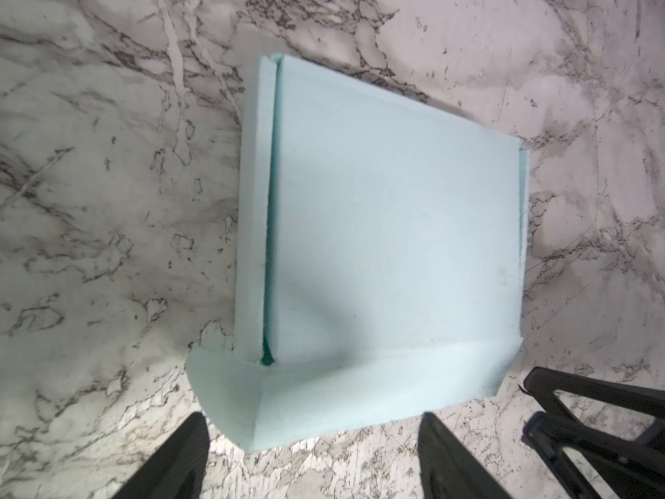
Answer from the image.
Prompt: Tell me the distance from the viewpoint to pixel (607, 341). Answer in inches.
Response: about 13.0 inches

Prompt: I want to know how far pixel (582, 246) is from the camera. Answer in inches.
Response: about 11.7 inches

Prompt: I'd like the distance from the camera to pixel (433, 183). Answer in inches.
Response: about 5.5 inches

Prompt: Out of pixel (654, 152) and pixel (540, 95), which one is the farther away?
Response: pixel (654, 152)

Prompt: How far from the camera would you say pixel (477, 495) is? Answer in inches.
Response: about 2.5 inches

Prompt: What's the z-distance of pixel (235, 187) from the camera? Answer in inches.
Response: about 5.4 inches

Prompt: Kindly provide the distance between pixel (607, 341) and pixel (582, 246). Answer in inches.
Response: about 4.5 inches

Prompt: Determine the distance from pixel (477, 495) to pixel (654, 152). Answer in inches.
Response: about 18.8 inches

